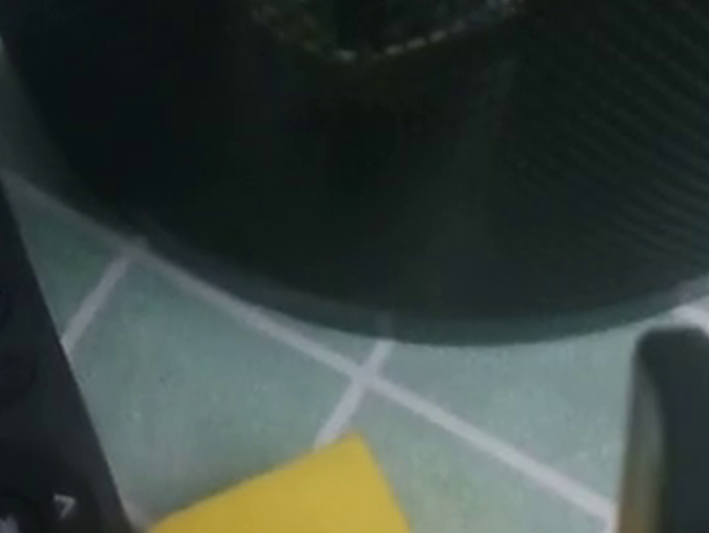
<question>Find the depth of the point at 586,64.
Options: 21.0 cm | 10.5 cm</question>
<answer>21.0 cm</answer>
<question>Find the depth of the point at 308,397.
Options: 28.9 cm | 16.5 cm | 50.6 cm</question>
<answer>28.9 cm</answer>
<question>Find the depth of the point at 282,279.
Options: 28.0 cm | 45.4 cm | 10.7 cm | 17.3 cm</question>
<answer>28.0 cm</answer>
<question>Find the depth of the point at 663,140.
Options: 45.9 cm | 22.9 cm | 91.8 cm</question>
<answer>22.9 cm</answer>
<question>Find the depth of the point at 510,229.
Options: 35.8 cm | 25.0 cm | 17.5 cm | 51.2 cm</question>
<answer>25.0 cm</answer>
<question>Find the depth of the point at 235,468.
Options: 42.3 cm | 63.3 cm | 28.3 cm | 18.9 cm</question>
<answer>28.3 cm</answer>
